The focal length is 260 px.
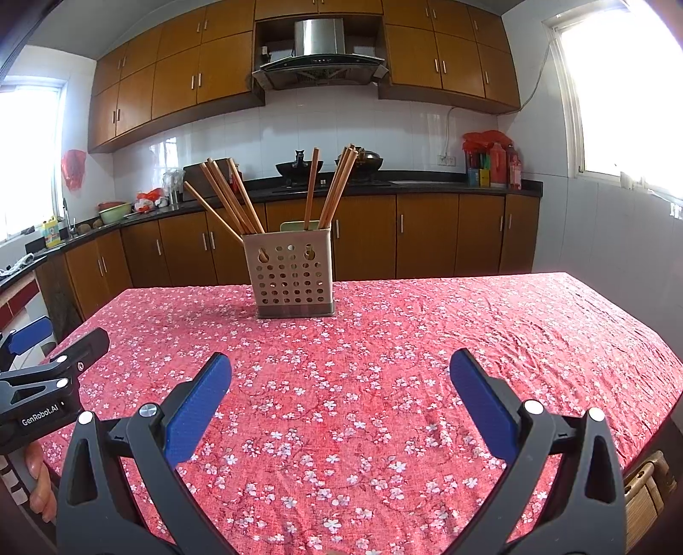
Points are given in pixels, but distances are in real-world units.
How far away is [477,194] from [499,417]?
170.9 cm

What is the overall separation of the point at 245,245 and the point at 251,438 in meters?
0.262

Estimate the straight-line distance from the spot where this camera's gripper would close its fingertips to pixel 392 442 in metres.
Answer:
0.140

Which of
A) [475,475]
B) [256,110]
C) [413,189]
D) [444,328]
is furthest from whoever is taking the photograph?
[256,110]

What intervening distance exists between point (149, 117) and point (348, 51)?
5.222 feet

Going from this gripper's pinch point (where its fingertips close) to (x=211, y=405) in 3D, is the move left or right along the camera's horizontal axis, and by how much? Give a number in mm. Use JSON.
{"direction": "left", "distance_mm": 53}

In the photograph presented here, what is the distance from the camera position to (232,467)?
6.76 inches

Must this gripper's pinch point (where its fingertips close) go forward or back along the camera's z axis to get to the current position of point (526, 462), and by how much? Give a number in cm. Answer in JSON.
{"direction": "back", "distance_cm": 8.8}

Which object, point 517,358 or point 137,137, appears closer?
point 517,358

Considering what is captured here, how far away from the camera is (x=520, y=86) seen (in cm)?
129.8

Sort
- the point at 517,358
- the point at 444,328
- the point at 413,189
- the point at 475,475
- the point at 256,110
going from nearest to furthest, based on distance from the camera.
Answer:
the point at 475,475 → the point at 517,358 → the point at 444,328 → the point at 413,189 → the point at 256,110

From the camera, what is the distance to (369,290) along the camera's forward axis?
1.645 ft

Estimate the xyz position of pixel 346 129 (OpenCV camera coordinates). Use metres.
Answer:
(0.041, -1.115, 1.776)

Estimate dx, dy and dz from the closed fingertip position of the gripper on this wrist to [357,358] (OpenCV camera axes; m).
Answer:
(0.020, 0.064, 0.189)

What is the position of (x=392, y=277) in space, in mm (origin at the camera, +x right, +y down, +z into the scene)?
(321, -2, 1626)

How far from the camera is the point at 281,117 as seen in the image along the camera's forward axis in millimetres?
1704

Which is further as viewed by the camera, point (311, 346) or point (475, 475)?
point (311, 346)

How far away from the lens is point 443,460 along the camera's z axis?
0.175 m

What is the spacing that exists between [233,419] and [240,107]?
81.89 inches

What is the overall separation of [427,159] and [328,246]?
189.7cm

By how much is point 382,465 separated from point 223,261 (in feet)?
5.076

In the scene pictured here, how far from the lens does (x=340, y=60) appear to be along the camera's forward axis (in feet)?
3.990

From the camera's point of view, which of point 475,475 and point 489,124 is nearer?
point 475,475

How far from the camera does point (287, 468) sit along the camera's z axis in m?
0.176

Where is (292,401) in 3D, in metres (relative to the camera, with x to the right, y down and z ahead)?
(-0.051, 0.131, 0.252)

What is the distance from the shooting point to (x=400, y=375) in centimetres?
28.5

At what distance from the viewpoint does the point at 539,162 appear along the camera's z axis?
1401 millimetres
